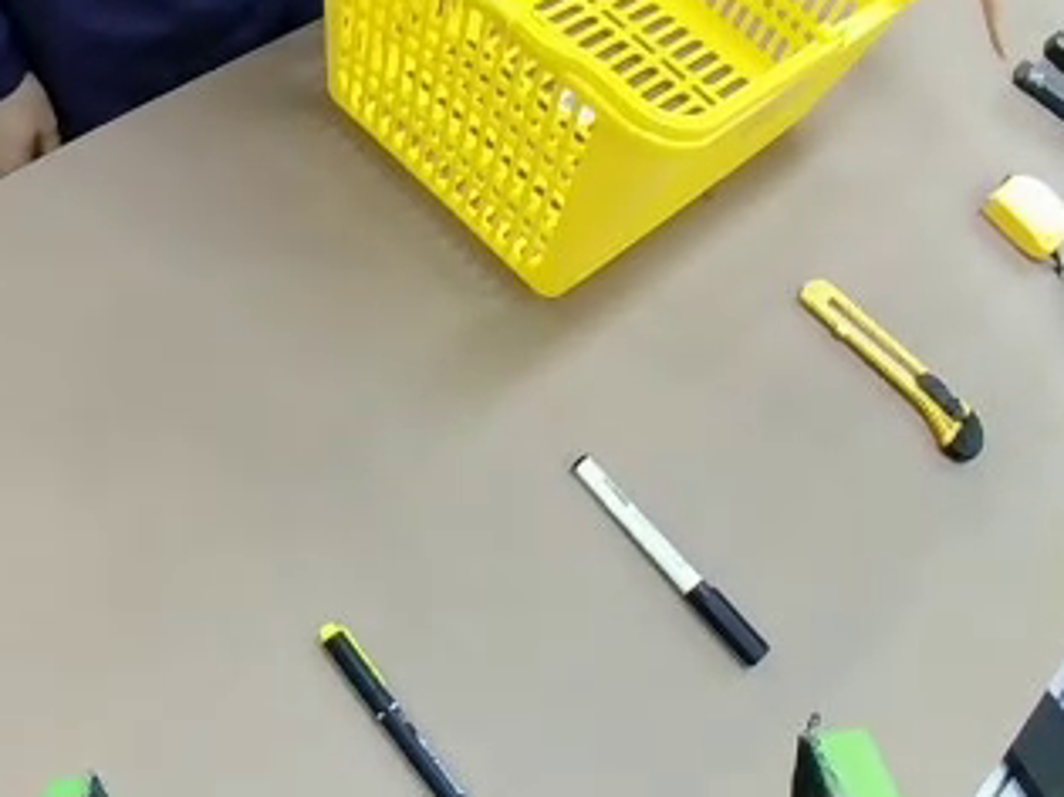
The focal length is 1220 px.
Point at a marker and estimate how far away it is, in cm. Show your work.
Position in the image: (704, 599)
Endpoints: (577, 459), (759, 658)
Size in the image = √((759 - 577)² + (658 - 459)²) = 270 px
Physical size ≈ 13.7 cm
Distance from the camera = focal length · physical size / size in the image = 1220 · 13.7 / 270 = 61.9 cm
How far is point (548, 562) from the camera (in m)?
0.590
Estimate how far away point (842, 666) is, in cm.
59.0
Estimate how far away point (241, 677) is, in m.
0.535
